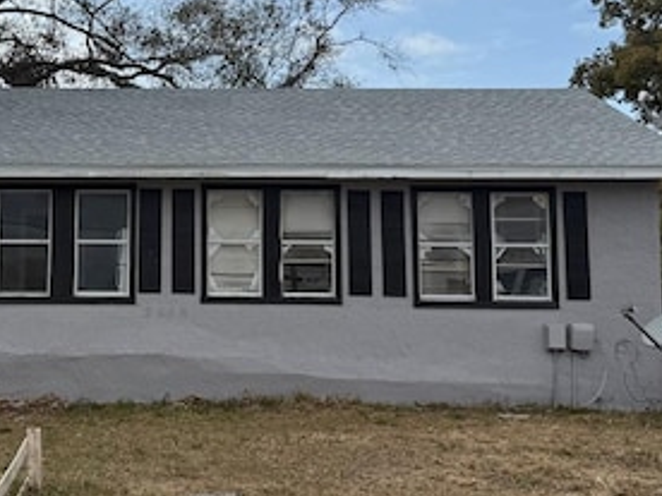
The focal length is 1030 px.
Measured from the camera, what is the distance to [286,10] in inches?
929

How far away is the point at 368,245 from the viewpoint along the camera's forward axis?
41.9ft

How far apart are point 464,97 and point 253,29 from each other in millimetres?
8608

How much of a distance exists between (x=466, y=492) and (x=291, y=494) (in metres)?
1.28

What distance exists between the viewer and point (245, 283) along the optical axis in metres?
12.7

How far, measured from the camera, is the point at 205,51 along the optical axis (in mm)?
22319

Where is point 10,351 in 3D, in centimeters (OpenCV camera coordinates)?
(-383, 125, 1205)

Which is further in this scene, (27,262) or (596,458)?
(27,262)

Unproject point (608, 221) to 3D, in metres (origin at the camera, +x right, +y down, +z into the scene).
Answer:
(3.26, -0.35, 13.09)

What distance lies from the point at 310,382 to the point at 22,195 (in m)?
4.18

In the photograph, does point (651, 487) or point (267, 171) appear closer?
point (651, 487)

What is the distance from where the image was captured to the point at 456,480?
8.31m

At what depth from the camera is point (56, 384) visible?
39.7ft

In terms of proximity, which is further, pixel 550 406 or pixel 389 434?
pixel 550 406

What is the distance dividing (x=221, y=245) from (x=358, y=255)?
1.66 m

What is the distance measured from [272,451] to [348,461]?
0.76 meters

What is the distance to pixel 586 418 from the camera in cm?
1214

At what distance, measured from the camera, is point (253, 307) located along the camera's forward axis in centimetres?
1254

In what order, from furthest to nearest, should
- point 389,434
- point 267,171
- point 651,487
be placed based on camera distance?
point 267,171
point 389,434
point 651,487

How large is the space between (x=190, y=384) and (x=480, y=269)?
12.3 ft

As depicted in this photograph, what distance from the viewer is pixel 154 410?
11.8 meters

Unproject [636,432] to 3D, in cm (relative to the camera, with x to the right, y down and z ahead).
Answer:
(298, 181, 1109)

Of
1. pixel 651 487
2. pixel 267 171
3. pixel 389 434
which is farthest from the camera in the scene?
pixel 267 171
